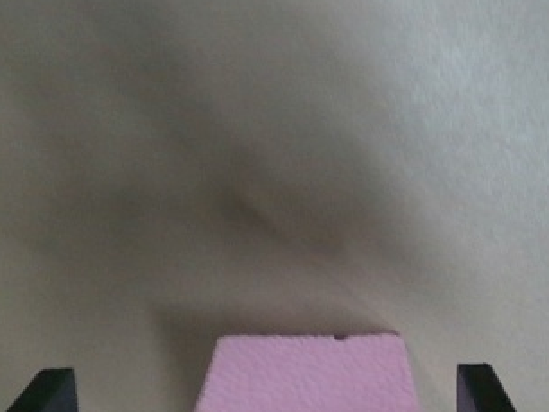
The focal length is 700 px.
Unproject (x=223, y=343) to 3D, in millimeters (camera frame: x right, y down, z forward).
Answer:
(-15, 42, 221)

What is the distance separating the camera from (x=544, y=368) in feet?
0.736

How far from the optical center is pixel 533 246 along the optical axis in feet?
0.703

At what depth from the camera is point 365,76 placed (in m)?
0.205

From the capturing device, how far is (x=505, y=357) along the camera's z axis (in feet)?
0.736

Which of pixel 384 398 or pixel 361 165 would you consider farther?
pixel 361 165

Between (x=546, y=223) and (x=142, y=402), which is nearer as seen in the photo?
(x=546, y=223)

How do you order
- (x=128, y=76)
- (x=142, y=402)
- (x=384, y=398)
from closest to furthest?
(x=384, y=398) < (x=128, y=76) < (x=142, y=402)

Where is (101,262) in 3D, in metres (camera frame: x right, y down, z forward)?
(-0.055, 0.017, 0.227)

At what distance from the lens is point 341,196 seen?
21.5 cm

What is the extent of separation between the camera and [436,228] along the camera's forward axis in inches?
8.47

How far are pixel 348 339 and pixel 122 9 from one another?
0.121 m

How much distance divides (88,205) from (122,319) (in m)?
0.039

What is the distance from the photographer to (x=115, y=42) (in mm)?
208

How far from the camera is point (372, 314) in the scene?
224 mm

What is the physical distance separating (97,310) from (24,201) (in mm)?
42

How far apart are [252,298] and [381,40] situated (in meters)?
0.090

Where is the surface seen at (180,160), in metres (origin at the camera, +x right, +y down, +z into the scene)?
(-0.029, -0.014, 0.216)

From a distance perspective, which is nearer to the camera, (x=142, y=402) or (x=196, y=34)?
(x=196, y=34)

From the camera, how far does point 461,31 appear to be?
0.654ft

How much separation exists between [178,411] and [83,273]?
55 mm

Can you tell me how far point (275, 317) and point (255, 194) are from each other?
0.041m

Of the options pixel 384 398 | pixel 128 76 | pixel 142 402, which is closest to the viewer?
pixel 384 398
